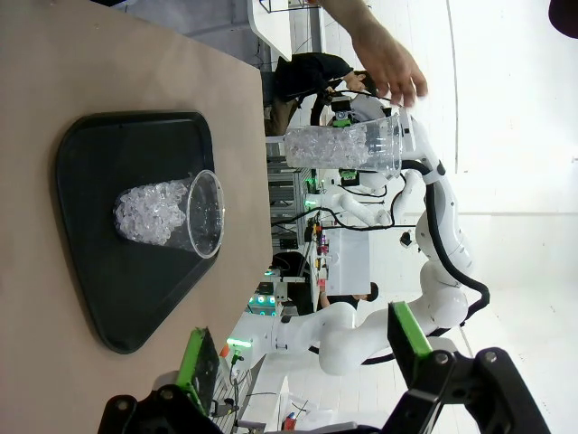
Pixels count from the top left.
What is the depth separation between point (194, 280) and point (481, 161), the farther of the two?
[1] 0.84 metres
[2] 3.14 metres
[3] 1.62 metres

2

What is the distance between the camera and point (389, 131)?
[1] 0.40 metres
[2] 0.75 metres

1

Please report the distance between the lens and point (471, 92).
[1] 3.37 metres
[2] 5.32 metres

1

